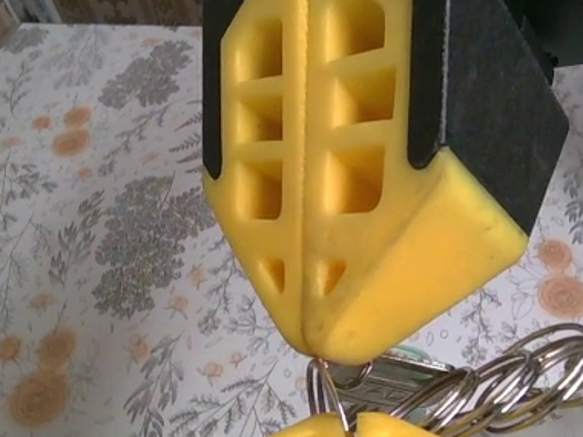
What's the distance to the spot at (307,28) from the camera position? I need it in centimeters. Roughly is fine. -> Around 10 cm.
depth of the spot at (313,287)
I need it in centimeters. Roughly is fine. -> 9 cm.
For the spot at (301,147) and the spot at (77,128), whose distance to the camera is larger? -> The spot at (77,128), it's more distant.
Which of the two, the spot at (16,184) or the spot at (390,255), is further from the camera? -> My answer is the spot at (16,184).
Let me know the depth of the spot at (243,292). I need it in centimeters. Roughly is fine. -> The camera is 49 cm from the spot at (243,292).
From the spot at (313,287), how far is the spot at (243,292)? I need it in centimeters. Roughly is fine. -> They're about 40 cm apart.
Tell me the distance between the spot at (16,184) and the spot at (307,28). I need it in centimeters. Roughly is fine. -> roughly 58 cm
